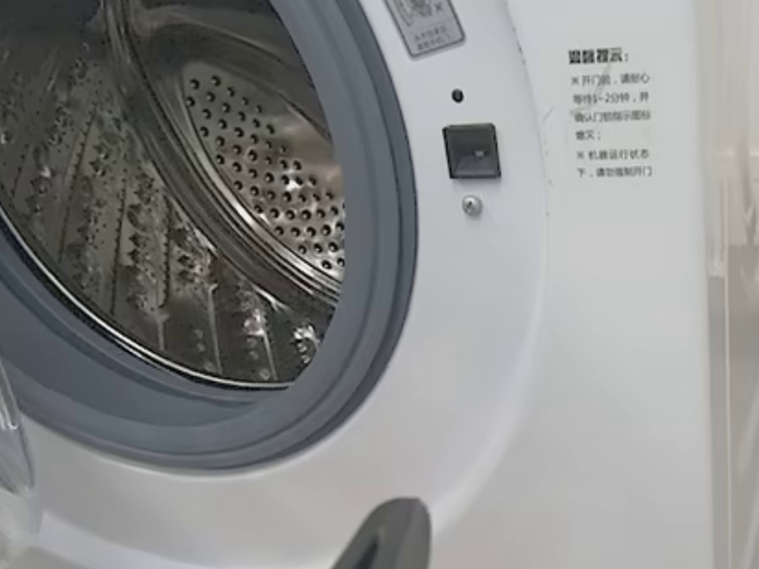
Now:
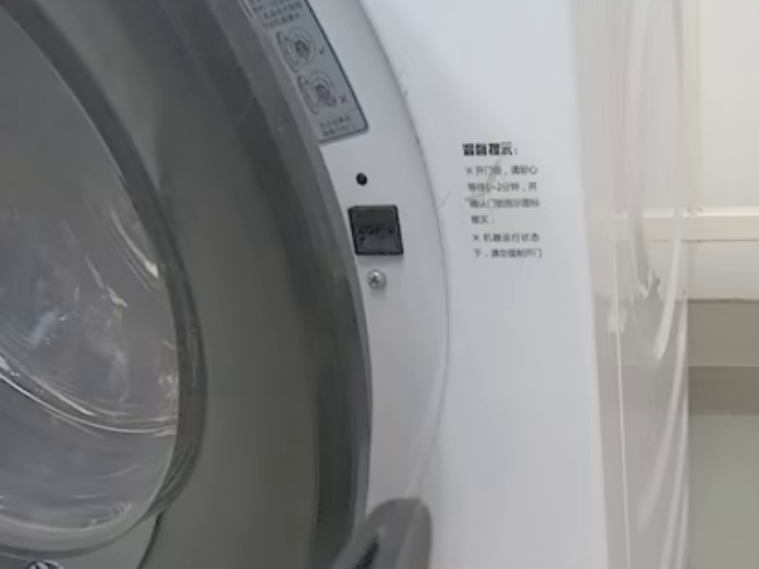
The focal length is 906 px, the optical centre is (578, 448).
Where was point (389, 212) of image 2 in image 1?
[486, 132]
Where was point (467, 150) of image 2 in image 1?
[573, 57]
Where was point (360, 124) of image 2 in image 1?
[456, 35]
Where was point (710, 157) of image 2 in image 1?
out of view
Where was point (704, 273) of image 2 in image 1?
out of view
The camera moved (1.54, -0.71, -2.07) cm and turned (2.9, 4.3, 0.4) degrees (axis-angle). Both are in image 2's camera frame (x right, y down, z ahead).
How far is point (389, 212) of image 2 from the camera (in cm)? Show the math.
In image 1: (486, 132)
Lens distortion: small
Corrected for the turn = (486, 132) rotated by (-2.9, -4.3, -0.4) degrees = (417, 180)
Disparity in y = 180 - 212 = -32 px
Pixels from centre = 180 - 448 = -268 px
Depth = (focal length * move down - pixels from centre * move ahead) / disparity = (906 * (-0.71) - (-268) * (-2.07)) / (-32) = (-643.26 - 554.76) / (-32) = -1198.02 / (-32) = 37.4 cm
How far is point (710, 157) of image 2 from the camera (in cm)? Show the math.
In image 1: out of view, so can't triangulate
Estimated depth ~ 125.7 cm
